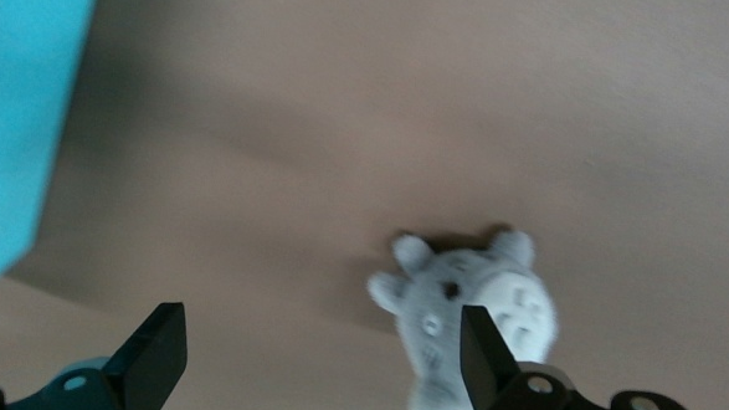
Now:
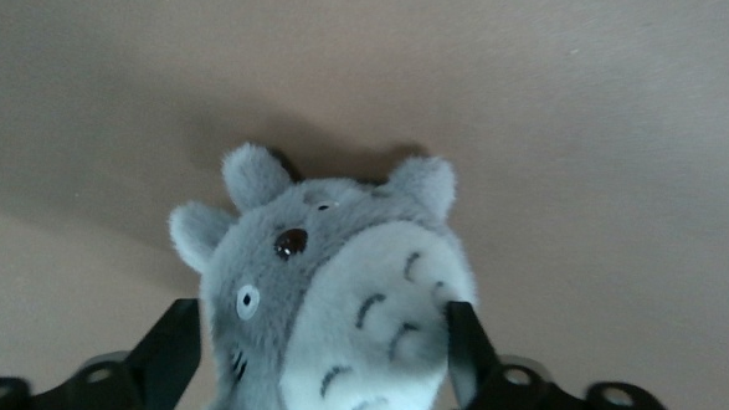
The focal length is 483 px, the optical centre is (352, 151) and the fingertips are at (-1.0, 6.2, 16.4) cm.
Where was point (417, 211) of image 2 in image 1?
[514, 265]
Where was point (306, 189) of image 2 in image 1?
[445, 258]
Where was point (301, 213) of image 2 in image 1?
[450, 273]
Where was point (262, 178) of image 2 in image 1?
[419, 254]
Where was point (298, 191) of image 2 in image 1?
[442, 260]
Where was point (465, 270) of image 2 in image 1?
[546, 296]
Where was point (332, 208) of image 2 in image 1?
[467, 268]
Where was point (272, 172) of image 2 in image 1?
[424, 250]
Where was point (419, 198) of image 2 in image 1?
[513, 257]
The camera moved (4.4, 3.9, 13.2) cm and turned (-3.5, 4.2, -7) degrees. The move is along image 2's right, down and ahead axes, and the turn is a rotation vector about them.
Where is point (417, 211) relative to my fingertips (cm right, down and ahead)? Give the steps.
Same point in image 1: (514, 265)
Lens distortion: small
Without the rotation = (514, 265) rotated by (3.5, -4.2, 7) degrees = (461, 248)
Parallax in x = 461 - 417 = 44 px
Pixels from centre = 461 - 352 = 109 px
Depth = (focal length · move right - pixels from centre · move ahead) / parallax = (483 · 4.4 - 109 · 13.2) / 44 = (2125.2 - 1438.8) / 44 = 686.4 / 44 = 15.6 cm
Right of the camera = (x - centre x) · depth / focal length = (417 - 352) · 15.6 / 483 = 2.1 cm
Down from the camera = (y - centre y) · depth / focal length = (211 - 151) · 15.6 / 483 = 1.9 cm
From the fingertips = (right, down, depth) - fingertips = (2.1, 1.9, 15.6) - (-1.0, 6.2, 16.4) = (3.1, -4.3, -0.8) cm
Between the fingers? no
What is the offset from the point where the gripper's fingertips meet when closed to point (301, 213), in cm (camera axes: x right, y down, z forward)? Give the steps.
Same point in image 1: (450, 273)
Lens distortion: small
Without the rotation = (450, 273) rotated by (3.5, -4.2, 7) degrees = (399, 250)
Parallax in x = 399 - 301 = 98 px
Pixels from centre = 399 - 352 = 47 px
Depth = (focal length · move right - pixels from centre · move ahead) / parallax = (483 · 4.4 - 47 · 13.2) / 98 = (2125.2 - 620.4) / 98 = 1504.8 / 98 = 15.4 cm
Right of the camera = (x - centre x) · depth / focal length = (301 - 352) · 15.4 / 483 = -1.6 cm
Down from the camera = (y - centre y) · depth / focal length = (213 - 151) · 15.4 / 483 = 2.0 cm
From the fingertips = (right, down, depth) - fingertips = (-1.6, 2.0, 15.4) - (-1.0, 6.2, 16.4) = (-0.6, -4.2, -1.0) cm
Between the fingers? no
